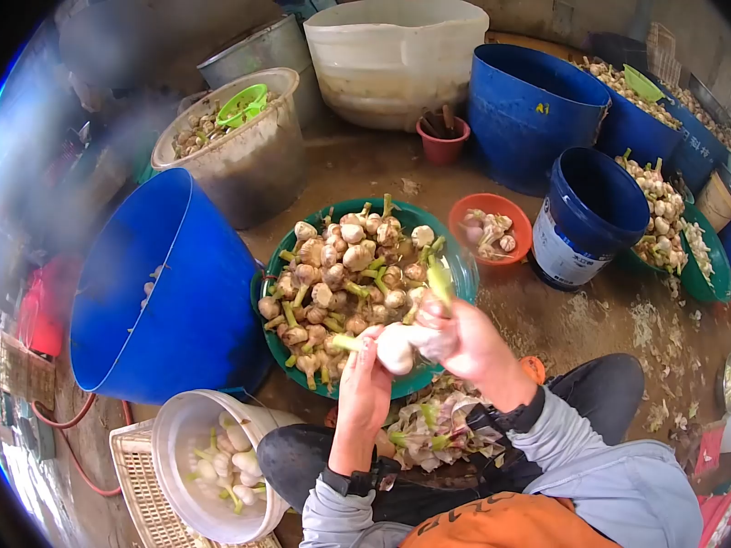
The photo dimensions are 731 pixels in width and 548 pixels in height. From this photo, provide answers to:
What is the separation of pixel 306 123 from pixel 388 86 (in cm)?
78.8

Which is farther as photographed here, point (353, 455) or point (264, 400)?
point (264, 400)

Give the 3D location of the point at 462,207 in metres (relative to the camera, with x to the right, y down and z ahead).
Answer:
(0.316, -0.222, 0.869)

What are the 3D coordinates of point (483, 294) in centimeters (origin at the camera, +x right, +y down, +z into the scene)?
(36.0, 6.3, 80.3)

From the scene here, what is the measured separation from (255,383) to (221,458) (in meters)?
0.280

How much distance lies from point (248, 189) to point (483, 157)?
91.3cm

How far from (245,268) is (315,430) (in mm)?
425

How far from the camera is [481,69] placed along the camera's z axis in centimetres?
69.6

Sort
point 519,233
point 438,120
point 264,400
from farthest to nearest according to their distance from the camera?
point 438,120, point 519,233, point 264,400

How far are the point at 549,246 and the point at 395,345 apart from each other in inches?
24.94

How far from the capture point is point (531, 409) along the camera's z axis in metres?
0.241

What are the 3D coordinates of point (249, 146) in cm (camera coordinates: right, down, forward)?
(-37.4, -40.3, 77.6)

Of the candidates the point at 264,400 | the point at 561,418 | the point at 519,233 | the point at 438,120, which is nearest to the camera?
the point at 561,418

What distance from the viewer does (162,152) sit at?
809mm

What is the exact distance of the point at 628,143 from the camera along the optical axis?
0.667 m

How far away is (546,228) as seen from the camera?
663 mm

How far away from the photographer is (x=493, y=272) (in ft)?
2.779

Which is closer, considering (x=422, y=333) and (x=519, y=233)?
(x=422, y=333)

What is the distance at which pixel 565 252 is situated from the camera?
0.622 metres

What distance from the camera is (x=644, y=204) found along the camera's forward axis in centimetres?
45.5

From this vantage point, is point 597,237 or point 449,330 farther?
point 597,237

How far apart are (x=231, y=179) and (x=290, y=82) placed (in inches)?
15.90

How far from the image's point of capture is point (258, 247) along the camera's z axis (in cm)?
101.6
